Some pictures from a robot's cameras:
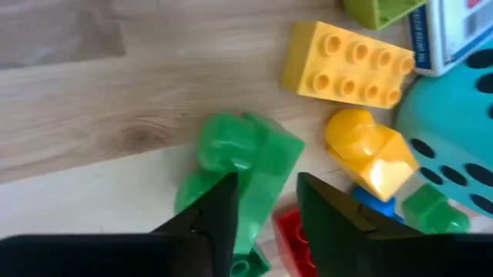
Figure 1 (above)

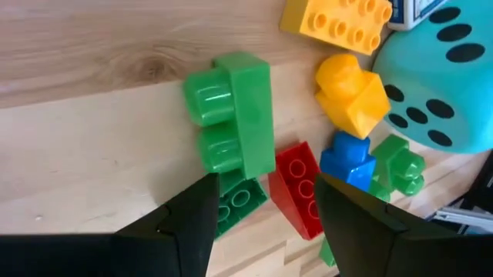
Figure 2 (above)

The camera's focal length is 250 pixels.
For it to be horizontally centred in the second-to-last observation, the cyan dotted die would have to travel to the left.
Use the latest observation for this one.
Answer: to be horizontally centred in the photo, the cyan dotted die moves left.
